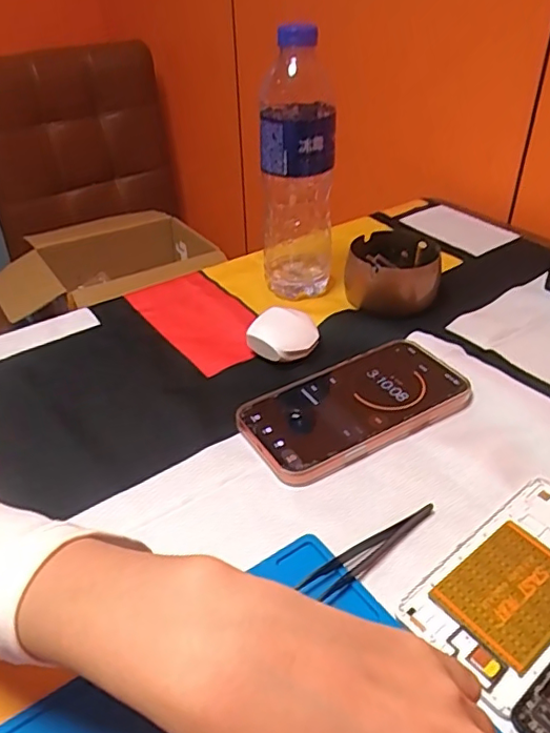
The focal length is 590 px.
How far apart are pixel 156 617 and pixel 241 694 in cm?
3.3

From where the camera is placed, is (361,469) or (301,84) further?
(301,84)

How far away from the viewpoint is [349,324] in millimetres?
526

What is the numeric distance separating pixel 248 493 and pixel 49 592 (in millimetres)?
188

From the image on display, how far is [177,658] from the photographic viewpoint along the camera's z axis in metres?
0.164

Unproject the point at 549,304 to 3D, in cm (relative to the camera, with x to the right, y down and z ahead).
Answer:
(26.1, -5.9, 56.1)

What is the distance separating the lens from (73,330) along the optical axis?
0.541m

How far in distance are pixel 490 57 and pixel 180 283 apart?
44.0 centimetres

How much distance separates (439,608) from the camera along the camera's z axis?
12.12 inches

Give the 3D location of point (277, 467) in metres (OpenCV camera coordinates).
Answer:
(0.001, 0.066, 0.386)

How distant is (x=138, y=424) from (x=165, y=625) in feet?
0.961

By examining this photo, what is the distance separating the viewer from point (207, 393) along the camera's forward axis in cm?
46.5

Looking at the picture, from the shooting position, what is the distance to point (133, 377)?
48.0cm

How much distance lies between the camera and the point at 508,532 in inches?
13.45

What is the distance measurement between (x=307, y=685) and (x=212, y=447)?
0.827ft

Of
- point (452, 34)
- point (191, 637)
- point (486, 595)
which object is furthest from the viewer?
point (452, 34)

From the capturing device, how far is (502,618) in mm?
300

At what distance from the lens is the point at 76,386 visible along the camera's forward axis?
481 millimetres

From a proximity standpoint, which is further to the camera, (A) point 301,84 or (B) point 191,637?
(A) point 301,84

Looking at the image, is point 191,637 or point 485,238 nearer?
point 191,637

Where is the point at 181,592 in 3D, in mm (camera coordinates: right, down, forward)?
(-28, 69, 178)

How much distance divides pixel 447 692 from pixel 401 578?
0.136 metres

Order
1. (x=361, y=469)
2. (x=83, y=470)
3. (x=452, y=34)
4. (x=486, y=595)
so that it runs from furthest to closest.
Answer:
(x=452, y=34) → (x=83, y=470) → (x=361, y=469) → (x=486, y=595)
